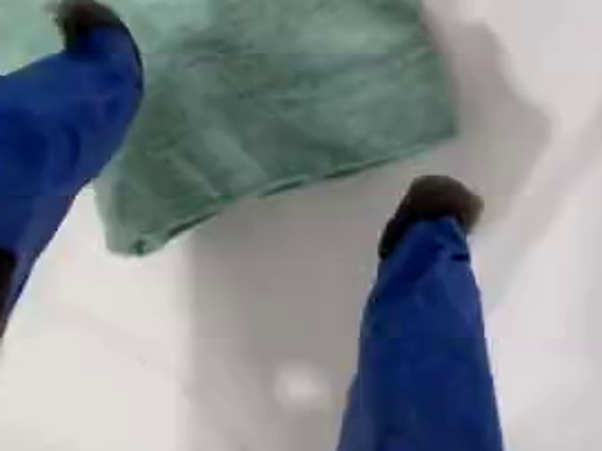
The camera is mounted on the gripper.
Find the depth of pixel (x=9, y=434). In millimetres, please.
313 mm
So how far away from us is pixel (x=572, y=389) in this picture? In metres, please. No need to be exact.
0.24 m
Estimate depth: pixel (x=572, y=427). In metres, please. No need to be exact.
0.24 m
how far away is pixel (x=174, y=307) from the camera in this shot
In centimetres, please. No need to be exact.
29 cm
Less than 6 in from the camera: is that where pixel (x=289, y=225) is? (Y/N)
N
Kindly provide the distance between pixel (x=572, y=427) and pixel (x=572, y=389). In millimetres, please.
9 mm
